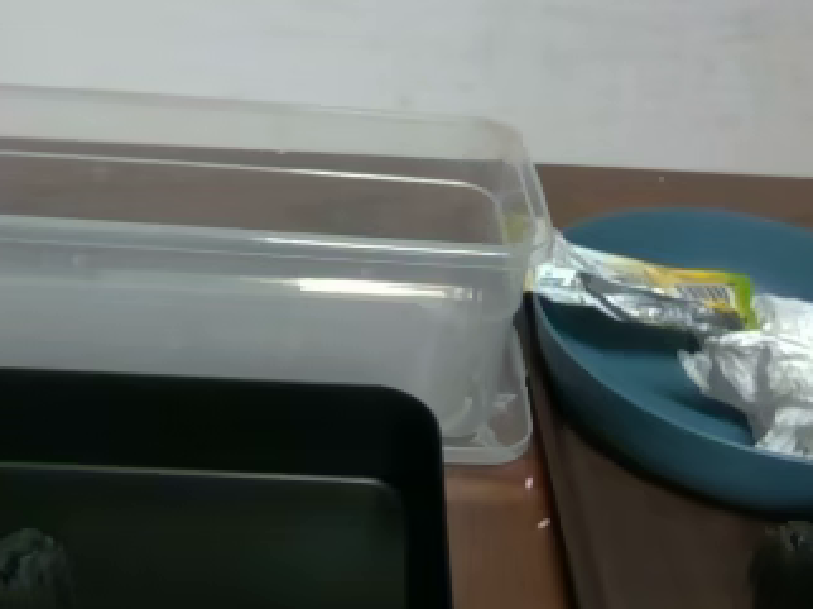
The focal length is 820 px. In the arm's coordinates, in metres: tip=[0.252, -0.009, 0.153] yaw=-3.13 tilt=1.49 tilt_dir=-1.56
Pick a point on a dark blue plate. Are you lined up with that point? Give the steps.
Dark blue plate: at (680, 433)
Where the gripper would land if lowered vertically: below the picture
Offset right in the picture: about 0.111 m
Offset up in the picture: about 0.166 m
Picture right, in the arm's axes = (cos(yaw), sin(yaw)) = (cos(-3.13), sin(-3.13)) = (-1.000, -0.012)
Picture up, in the arm's axes = (-sin(yaw), cos(yaw)) = (0.012, -1.000)
Move = offset right * picture right + offset up * picture up = 0.111 * (-1.000, -0.012) + 0.166 * (0.012, -1.000) = (-0.109, -0.167) m
Goal = tip + move = (0.252, -0.009) + (-0.109, -0.167) = (0.143, -0.176) m
Length of the move = sqrt((-0.109)^2 + (-0.167)^2) = 0.199 m
Lined up (within 0.02 m)? 0.199 >= 0.02, so no
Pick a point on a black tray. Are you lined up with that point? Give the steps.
Black tray: at (236, 501)
Where the gripper would land if lowered vertically: below the picture
Offset right in the picture: about -0.052 m
Offset up in the picture: about 0.161 m
Picture right, in the arm's axes = (cos(yaw), sin(yaw)) = (cos(-3.13), sin(-3.13)) = (-1.000, -0.012)
Picture up, in the arm's axes = (-sin(yaw), cos(yaw)) = (0.012, -1.000)
Move = offset right * picture right + offset up * picture up = -0.052 * (-1.000, -0.012) + 0.161 * (0.012, -1.000) = (0.054, -0.160) m
Goal = tip + move = (0.252, -0.009) + (0.054, -0.160) = (0.306, -0.169) m
Length of the move = sqrt(0.054^2 + (-0.160)^2) = 0.169 m
Lined up (within 0.02 m)? 0.169 >= 0.02, so no
